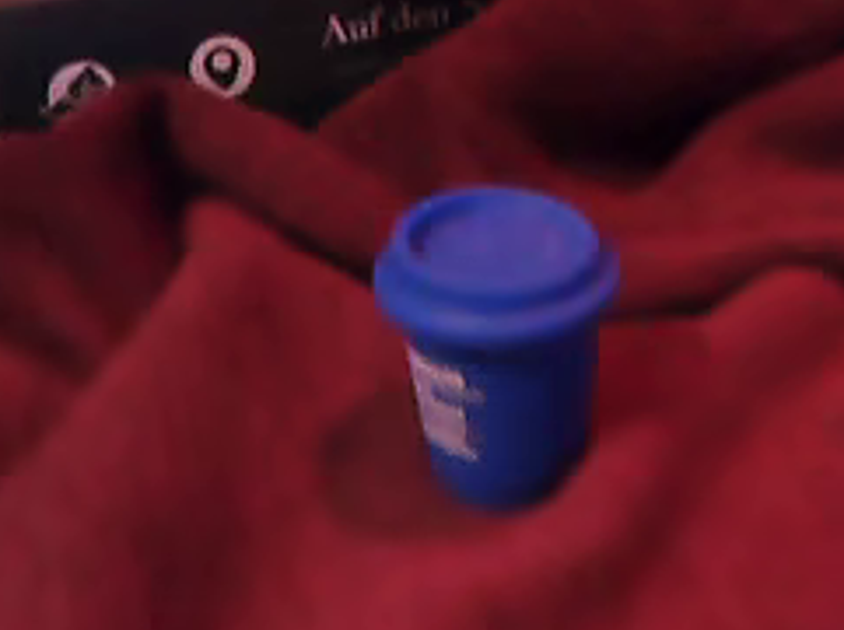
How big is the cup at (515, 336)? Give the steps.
Actual size ~ 4.6 cm
Edge pixels: (469, 191), (562, 478)
Size in pixels = sqrt((562 - 469)**2 + (478 - 191)**2) = 302 px
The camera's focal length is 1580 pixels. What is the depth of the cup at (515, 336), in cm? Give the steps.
Depth = focal length * actual size / size in pixels = 1580 * 4.6 / 302 = 24.1 cm
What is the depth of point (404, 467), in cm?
25.1
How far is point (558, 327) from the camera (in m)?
0.223
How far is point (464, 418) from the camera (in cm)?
23.5
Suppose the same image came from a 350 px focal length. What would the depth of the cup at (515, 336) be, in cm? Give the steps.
Depth = focal length * actual size / size in pixels = 350 * 4.6 / 302 = 5.3 cm
